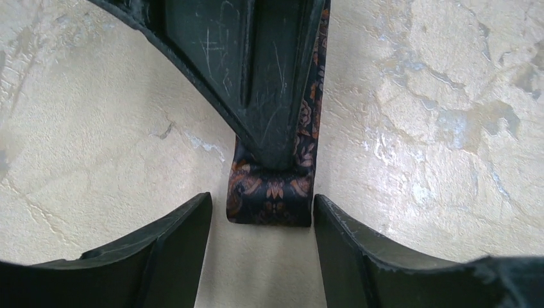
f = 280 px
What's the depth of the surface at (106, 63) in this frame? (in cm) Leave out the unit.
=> 18.0
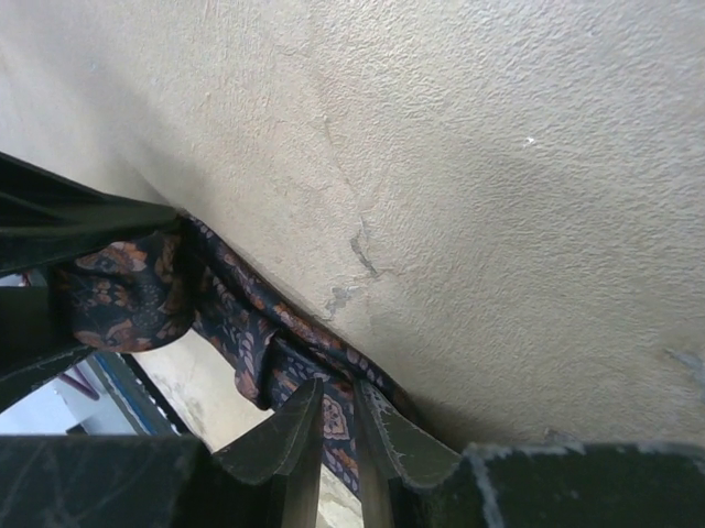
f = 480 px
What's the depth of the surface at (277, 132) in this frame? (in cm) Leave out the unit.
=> 13.2
